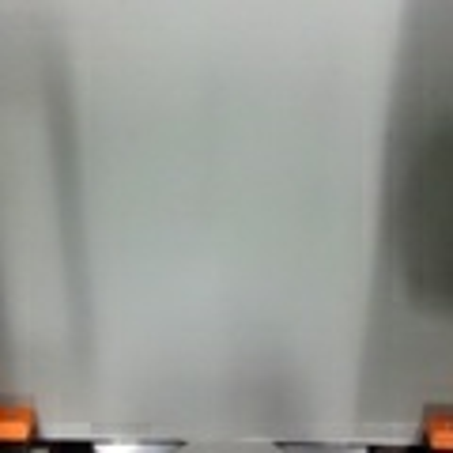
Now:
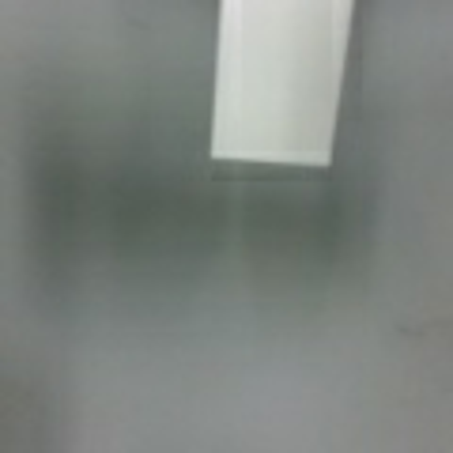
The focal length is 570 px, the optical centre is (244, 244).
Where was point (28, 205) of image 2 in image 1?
out of view
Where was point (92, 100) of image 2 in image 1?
out of view
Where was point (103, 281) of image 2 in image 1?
out of view
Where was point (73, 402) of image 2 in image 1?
[60, 28]
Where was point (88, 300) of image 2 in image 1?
out of view
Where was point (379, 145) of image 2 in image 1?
out of view
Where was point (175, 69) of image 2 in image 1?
out of view
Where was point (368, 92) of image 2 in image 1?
out of view
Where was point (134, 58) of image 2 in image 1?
out of view
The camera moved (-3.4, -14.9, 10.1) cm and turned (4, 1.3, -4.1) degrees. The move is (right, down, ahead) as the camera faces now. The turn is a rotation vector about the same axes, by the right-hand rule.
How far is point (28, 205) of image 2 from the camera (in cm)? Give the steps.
Match in image 1: out of view, so can't triangulate
Depth by eye ≈ 17.7 cm
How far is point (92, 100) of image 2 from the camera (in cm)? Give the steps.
Match in image 1: out of view, so can't triangulate
Depth by eye ≈ 16.7 cm
